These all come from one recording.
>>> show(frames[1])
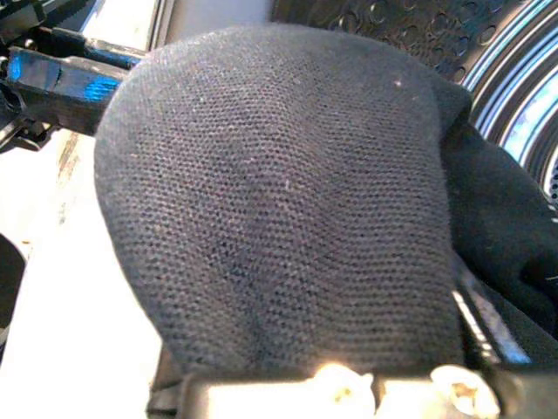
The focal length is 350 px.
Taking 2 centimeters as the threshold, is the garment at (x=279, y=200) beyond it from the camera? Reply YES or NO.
YES

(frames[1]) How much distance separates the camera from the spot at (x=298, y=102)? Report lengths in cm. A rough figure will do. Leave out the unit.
6

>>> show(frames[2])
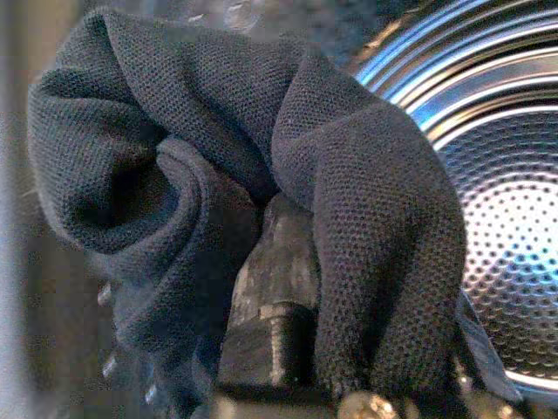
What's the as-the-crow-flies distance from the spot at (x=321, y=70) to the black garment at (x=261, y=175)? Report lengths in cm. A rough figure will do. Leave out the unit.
3

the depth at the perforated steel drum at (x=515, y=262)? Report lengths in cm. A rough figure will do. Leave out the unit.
43

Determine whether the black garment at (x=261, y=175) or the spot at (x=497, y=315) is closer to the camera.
black garment at (x=261, y=175)

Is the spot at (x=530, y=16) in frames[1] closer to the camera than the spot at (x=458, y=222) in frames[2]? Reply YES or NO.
NO

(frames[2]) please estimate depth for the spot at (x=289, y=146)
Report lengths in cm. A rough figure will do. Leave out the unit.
7

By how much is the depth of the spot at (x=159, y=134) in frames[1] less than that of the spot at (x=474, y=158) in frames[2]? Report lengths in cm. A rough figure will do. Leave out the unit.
40

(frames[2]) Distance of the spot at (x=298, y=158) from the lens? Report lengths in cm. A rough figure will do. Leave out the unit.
7

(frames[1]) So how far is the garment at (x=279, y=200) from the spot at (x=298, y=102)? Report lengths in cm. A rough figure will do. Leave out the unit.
2

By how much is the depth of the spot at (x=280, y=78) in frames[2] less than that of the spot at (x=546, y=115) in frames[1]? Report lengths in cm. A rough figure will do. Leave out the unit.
43

